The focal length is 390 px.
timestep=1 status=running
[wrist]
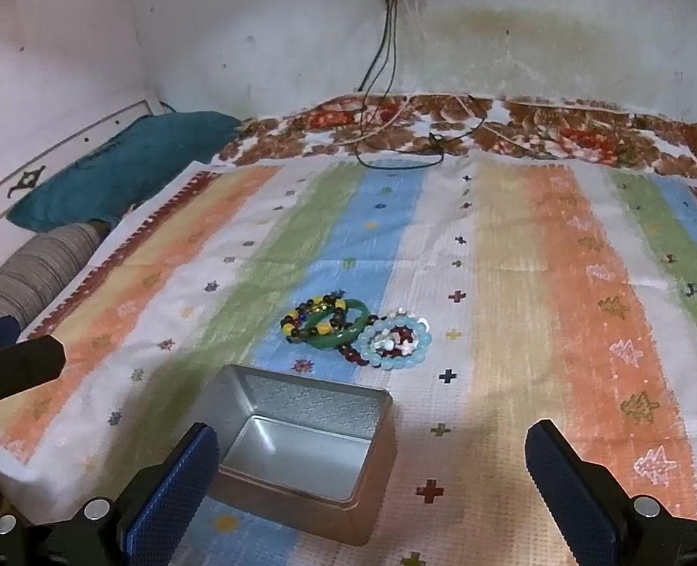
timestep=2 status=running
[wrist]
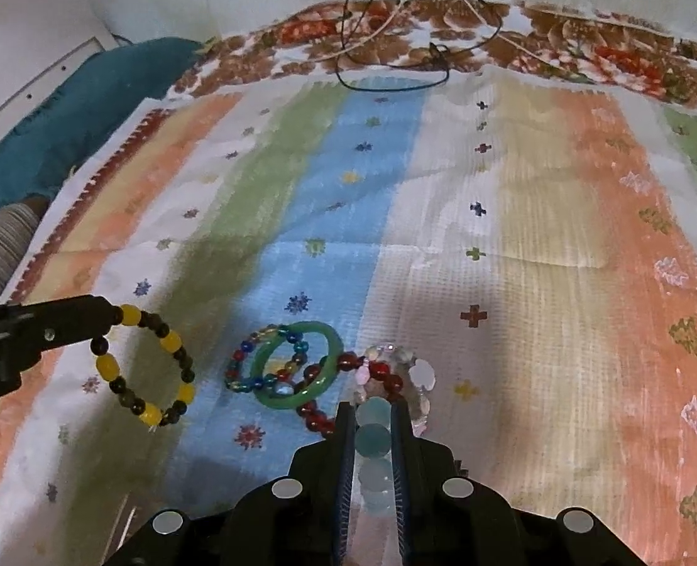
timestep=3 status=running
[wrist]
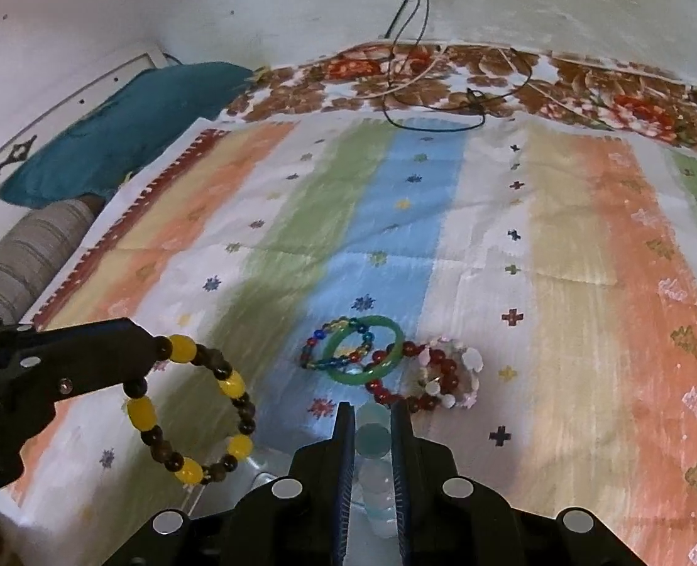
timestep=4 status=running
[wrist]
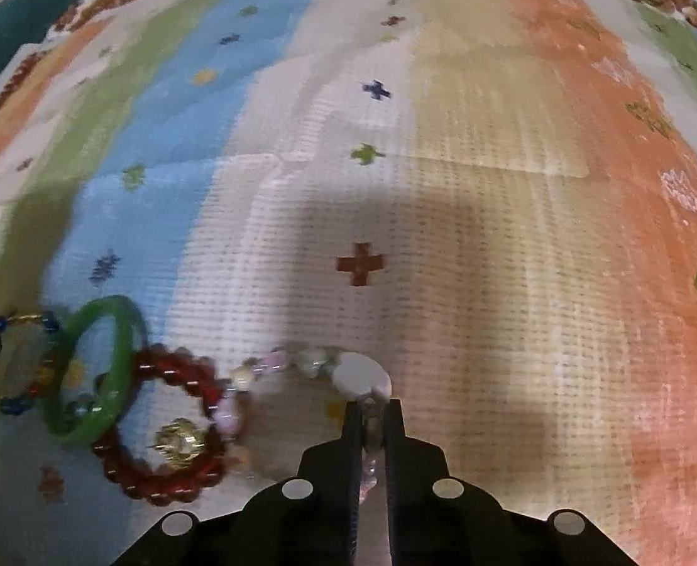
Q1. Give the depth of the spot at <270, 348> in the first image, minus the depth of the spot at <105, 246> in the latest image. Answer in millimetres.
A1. 219

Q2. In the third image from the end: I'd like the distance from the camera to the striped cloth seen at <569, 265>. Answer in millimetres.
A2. 284

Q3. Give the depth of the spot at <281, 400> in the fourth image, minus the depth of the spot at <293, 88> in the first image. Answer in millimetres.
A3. -966

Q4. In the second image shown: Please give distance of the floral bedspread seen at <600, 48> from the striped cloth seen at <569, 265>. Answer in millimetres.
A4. 587

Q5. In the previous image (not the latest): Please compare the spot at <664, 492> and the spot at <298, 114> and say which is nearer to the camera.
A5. spot at <664, 492>

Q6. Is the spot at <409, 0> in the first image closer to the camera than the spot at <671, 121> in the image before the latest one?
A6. no

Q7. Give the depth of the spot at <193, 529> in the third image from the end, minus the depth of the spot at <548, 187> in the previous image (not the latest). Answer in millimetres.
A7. -397

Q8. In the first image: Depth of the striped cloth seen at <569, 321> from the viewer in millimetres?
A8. 362

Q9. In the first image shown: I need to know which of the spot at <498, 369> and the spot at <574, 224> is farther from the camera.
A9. spot at <574, 224>

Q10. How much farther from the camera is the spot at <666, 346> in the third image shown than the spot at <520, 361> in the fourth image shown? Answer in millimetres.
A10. 134

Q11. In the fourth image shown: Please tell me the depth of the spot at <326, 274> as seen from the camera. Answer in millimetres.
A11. 156

